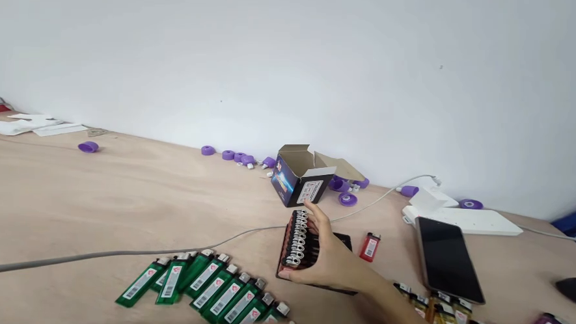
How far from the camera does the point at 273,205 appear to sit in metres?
0.45

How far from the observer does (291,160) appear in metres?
0.47

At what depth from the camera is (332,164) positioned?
1.622 ft

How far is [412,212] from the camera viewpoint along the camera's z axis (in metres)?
0.48

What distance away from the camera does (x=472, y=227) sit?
0.47 metres

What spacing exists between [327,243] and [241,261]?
0.483 feet

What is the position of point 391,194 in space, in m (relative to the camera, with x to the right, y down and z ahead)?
(0.272, 0.118, 0.567)

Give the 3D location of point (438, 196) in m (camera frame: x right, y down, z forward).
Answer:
(0.313, 0.098, 0.458)

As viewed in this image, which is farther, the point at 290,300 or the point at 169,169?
the point at 169,169

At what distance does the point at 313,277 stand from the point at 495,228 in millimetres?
472

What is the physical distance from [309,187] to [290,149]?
0.409 ft

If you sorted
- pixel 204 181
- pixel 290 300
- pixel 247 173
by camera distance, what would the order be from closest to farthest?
1. pixel 290 300
2. pixel 204 181
3. pixel 247 173

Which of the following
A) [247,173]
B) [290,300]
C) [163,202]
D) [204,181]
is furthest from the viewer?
[247,173]

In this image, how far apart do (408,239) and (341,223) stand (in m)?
0.13

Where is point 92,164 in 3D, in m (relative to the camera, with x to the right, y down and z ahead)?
(-0.502, 0.007, 0.465)

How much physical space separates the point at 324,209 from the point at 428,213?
0.22 metres

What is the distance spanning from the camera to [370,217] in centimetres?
47.2

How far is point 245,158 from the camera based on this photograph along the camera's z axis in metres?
0.58

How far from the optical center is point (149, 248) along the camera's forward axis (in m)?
0.30

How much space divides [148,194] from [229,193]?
0.565ft

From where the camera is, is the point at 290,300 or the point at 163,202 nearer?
the point at 290,300

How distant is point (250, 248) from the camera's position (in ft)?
1.12
